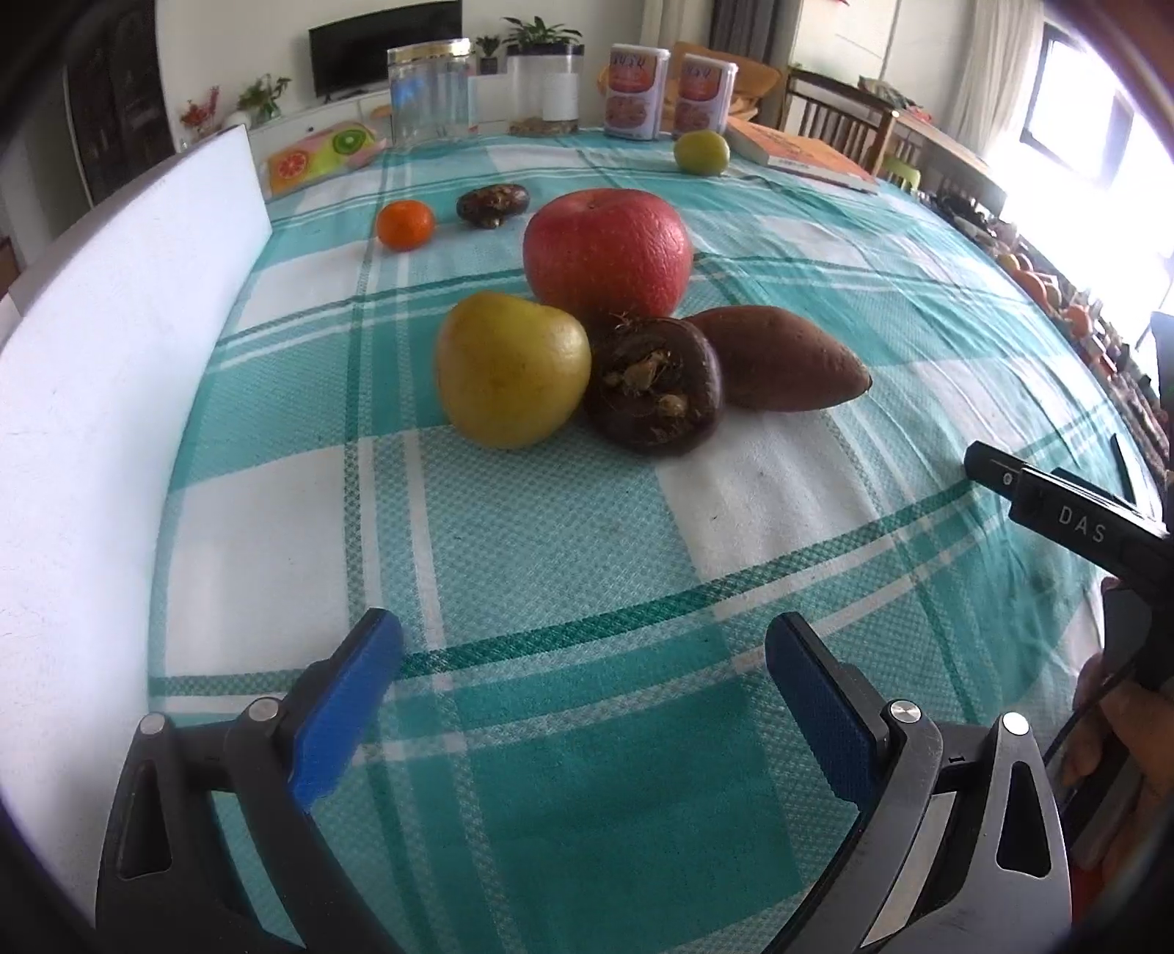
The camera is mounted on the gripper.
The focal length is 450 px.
[request] From the camera's point of view, which is nearer: the sweet potato or the green fruit seen at <701, 153>? Answer in a sentence.
[reply] It's the sweet potato.
[request] Which sits further from the lens, the yellow apple seen at <512, 369> or the red apple seen at <607, 252>? Tell me briefly.
[reply] Probably the red apple.
[request] How wide is the yellow apple seen at <512, 369> where the fingers would close on it? Answer in a sentence.
[reply] My estimate is 0.044 m.
[request] Could you estimate how far the teal plaid tablecloth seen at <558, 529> is from the camera? Tell me briefly.
[reply] Roughly 0.133 m.
[request] Based on this photo, what's the distance between the teal plaid tablecloth and the sweet potato seen at <778, 358>? Tell me briefly.
[reply] ~0.093 m
